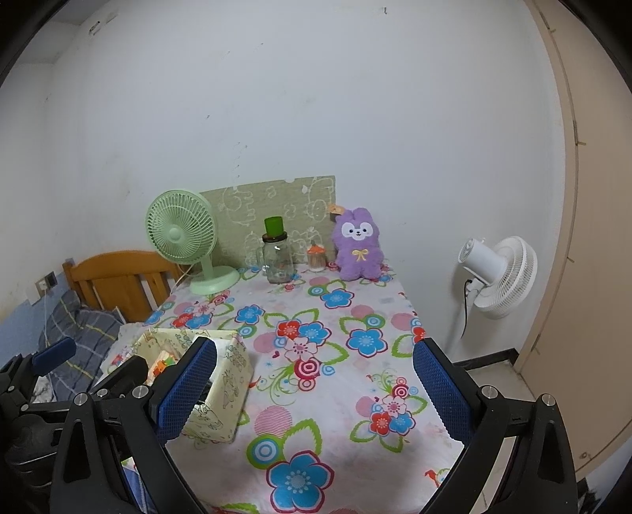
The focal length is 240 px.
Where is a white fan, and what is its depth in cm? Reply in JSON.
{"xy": [505, 270], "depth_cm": 59.1}
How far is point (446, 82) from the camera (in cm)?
53.6
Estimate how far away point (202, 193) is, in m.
0.743
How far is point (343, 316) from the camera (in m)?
0.541
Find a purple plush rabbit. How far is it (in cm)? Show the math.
Position in the image: (354, 236)
Endpoints: (337, 248), (378, 241)
Span in pixels = √((378 − 337)² + (248 − 241)²) = 42 px
Real span ≈ 12.1 cm
Distance from the camera = focal length × real span / span in pixels = 240 × 12.1 / 42 = 69.1 cm
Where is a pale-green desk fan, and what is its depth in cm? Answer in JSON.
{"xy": [178, 220], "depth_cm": 54.7}
